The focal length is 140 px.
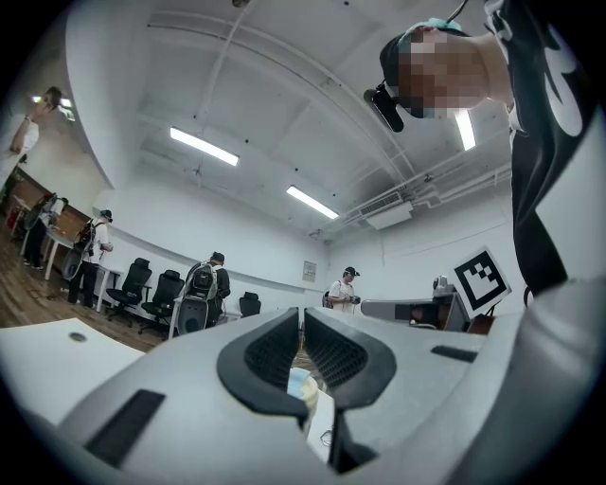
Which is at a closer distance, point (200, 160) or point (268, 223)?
point (200, 160)

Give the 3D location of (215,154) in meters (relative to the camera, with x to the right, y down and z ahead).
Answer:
(-1.257, -1.260, 1.713)

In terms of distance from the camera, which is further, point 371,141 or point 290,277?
point 290,277

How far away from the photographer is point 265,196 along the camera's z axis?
3.188 metres

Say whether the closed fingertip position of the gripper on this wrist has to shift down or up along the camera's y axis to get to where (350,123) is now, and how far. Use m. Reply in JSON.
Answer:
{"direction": "up", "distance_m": 1.720}

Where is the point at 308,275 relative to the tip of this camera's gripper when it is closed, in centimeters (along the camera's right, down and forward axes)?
(17.4, 88.1, 369.8)

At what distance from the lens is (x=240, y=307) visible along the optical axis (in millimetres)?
2668

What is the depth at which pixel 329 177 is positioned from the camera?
8.744ft

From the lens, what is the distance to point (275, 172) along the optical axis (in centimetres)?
262.8

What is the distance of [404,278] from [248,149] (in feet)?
12.546

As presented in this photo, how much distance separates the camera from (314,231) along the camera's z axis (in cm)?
381.4

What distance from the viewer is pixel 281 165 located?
2.477 m

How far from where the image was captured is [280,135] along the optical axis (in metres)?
2.002

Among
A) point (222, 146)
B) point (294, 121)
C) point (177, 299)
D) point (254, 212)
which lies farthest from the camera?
point (254, 212)

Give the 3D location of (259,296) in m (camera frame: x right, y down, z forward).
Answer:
(-0.923, 1.247, 2.979)

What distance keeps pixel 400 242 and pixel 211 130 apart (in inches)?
166.16

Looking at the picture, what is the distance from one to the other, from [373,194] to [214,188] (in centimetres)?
356.1

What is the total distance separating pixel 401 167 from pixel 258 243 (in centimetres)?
337.4

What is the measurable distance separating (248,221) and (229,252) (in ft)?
2.813

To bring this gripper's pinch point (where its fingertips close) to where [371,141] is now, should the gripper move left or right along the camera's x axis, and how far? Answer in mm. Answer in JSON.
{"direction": "right", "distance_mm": 1063}

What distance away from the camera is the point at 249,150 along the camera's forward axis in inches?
86.75

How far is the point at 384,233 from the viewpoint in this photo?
10.126 feet

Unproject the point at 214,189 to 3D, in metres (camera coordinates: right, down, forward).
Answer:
(-1.963, -1.154, 2.831)

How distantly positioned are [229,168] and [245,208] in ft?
3.338

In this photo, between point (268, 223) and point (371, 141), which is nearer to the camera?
point (371, 141)

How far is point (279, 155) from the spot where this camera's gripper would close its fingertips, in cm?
276.2

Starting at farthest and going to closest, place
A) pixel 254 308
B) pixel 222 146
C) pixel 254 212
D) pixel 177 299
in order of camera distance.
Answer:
1. pixel 254 212
2. pixel 254 308
3. pixel 222 146
4. pixel 177 299
